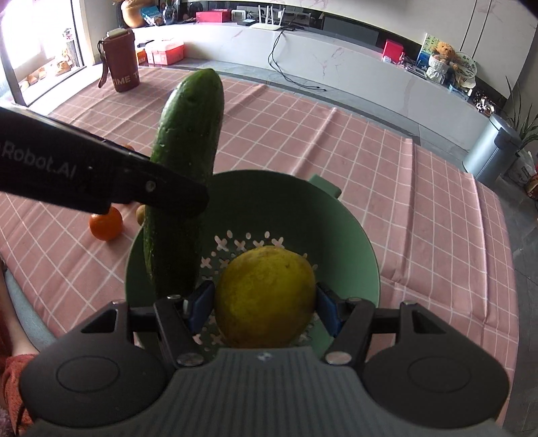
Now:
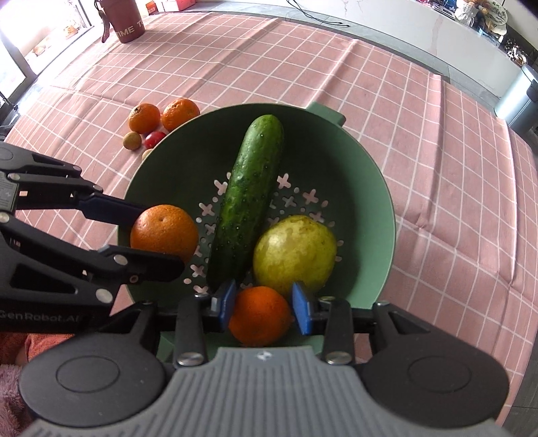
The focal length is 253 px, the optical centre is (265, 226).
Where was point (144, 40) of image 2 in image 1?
[138, 92]
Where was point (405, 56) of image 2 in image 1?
[378, 120]
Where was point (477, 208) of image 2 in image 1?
[448, 259]
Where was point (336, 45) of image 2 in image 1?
[317, 113]
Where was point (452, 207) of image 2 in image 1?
[425, 260]
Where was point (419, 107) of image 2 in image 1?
[392, 171]
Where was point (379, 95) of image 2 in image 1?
[356, 163]
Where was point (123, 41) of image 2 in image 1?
[118, 89]
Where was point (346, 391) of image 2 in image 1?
on the gripper
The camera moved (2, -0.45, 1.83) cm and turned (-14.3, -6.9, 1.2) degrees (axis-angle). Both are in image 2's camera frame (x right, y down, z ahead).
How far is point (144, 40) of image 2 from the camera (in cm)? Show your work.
In image 1: (138, 92)
Lens distortion: too large to triangulate
Estimated depth ≈ 40.2 cm
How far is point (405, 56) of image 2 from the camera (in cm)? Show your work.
In image 1: (378, 120)
Lens distortion: too large to triangulate
Estimated depth ≈ 95.6 cm
